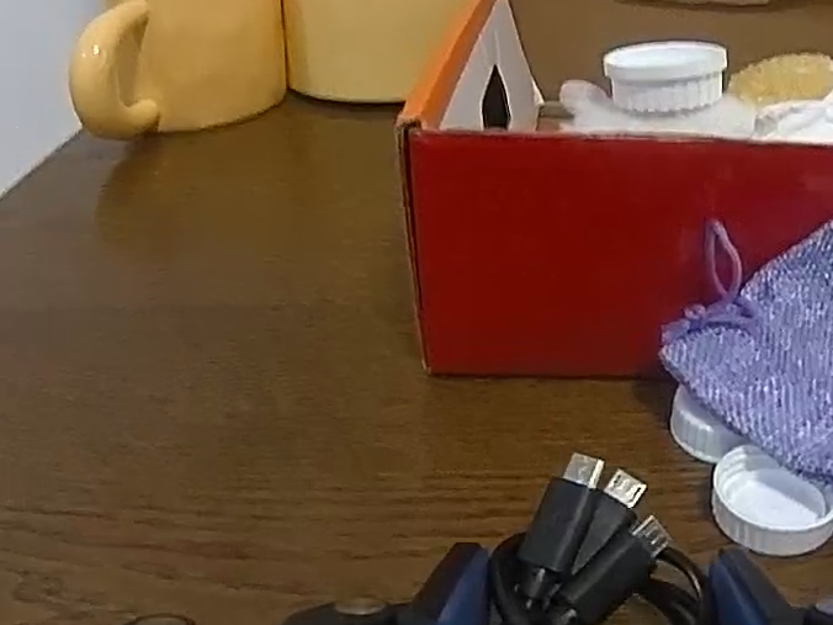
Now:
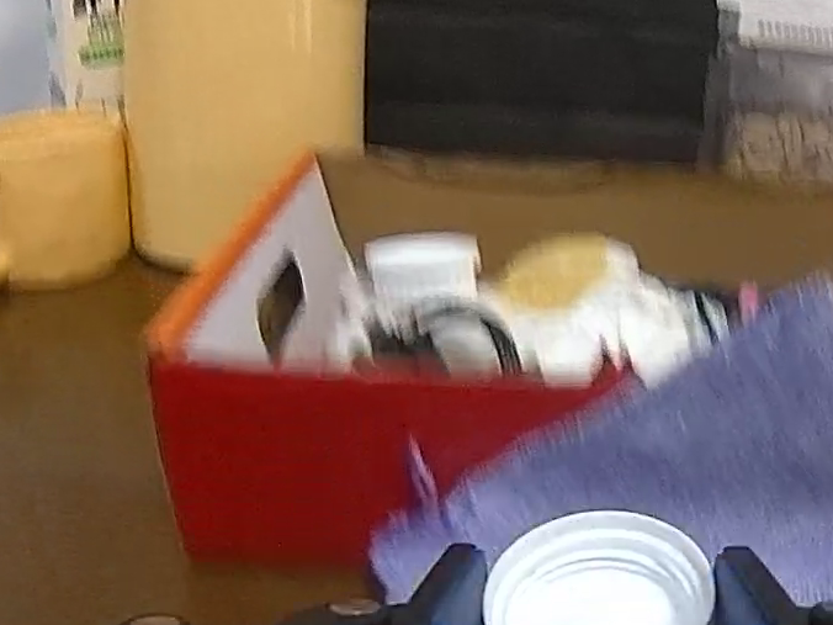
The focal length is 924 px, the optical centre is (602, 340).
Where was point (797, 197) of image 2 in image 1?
out of view
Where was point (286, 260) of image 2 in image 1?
[492, 68]
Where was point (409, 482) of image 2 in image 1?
[705, 265]
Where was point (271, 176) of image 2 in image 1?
[445, 5]
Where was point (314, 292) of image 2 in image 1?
[517, 107]
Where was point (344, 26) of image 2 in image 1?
out of view
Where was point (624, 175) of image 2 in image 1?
out of view
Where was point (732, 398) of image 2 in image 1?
out of view
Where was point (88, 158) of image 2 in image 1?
out of view
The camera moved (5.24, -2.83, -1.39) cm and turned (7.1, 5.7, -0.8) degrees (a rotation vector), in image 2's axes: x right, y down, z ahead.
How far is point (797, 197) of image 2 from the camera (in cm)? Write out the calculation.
In image 1: out of view, so can't triangulate
Depth ~ 45.7 cm
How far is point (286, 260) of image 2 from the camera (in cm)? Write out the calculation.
In image 1: (492, 68)
Lens distortion: too large to triangulate
Depth ~ 35.1 cm
